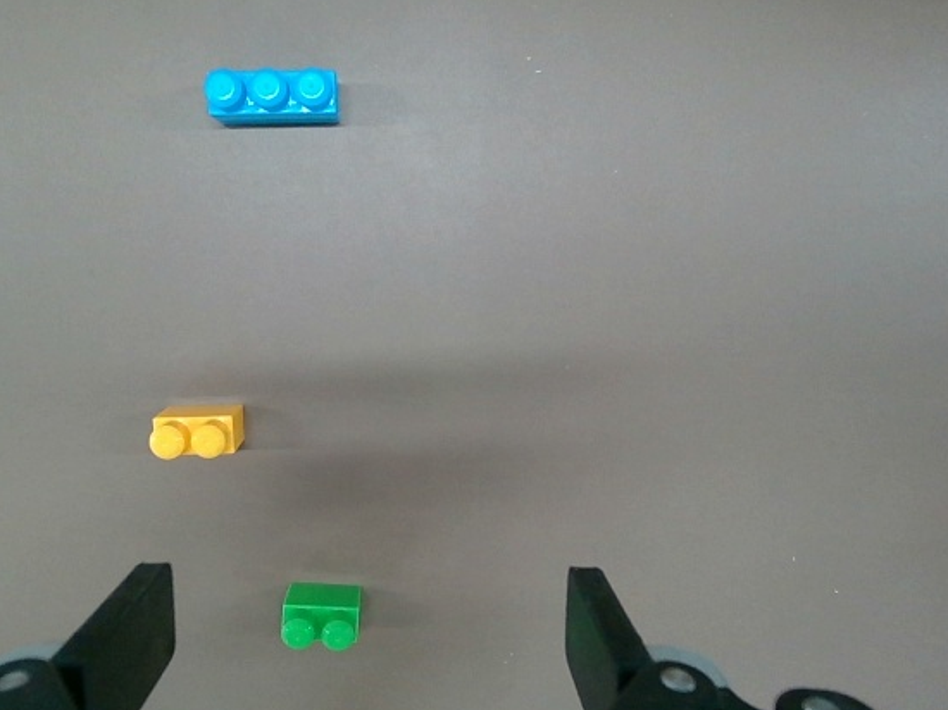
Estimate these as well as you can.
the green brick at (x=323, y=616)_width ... 65 millimetres
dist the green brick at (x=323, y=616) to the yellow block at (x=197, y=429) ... 189 millimetres
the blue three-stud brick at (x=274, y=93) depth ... 482 millimetres
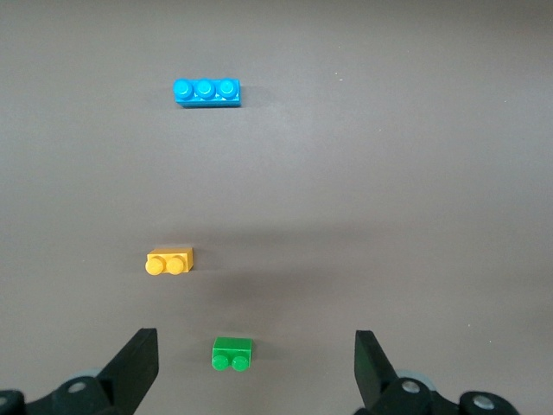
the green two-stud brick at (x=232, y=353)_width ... 65 millimetres
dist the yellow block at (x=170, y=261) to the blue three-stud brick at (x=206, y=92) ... 254 millimetres
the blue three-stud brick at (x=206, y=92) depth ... 480 millimetres
